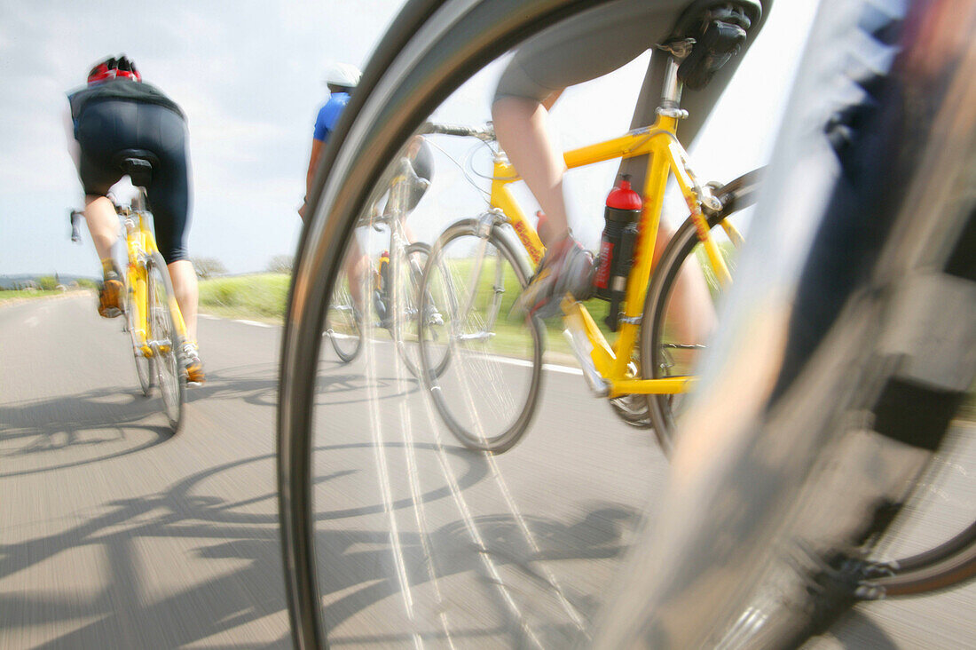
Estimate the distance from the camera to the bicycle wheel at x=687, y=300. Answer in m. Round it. 1.5
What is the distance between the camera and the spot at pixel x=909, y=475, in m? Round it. 0.7
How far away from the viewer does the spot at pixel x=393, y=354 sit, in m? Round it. 2.0
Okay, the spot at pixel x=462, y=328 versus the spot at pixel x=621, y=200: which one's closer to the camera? spot at pixel x=621, y=200
